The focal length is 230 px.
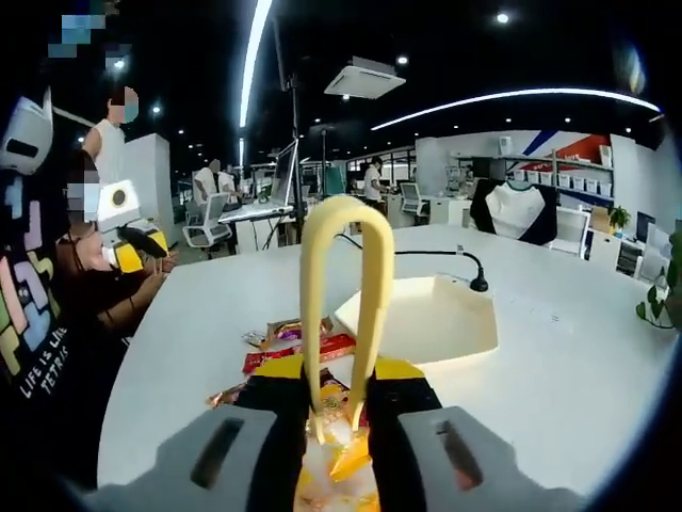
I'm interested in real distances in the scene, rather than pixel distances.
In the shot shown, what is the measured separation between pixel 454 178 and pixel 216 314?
19.260 feet

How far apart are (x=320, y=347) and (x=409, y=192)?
3.813m

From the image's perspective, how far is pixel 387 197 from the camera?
4276 mm

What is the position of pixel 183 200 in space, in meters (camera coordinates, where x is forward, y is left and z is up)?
(4.416, 3.763, 1.338)

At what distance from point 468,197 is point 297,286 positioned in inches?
161.49

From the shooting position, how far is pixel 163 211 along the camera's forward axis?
3.551m

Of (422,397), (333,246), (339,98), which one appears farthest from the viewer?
(339,98)

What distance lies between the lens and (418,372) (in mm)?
84

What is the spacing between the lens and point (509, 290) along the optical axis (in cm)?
33.7

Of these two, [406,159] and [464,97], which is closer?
[464,97]

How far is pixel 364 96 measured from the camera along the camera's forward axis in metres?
2.976

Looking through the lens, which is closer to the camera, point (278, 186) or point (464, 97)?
point (278, 186)

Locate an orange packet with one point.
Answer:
[343, 453]

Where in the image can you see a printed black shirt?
[43,341]

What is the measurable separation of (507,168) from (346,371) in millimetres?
5356

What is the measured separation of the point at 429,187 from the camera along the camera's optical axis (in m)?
5.234

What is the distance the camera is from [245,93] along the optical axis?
2.476 meters

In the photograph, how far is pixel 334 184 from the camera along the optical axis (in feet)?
6.203

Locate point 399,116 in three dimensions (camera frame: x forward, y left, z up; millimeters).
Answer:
(3976, -1289, 2921)
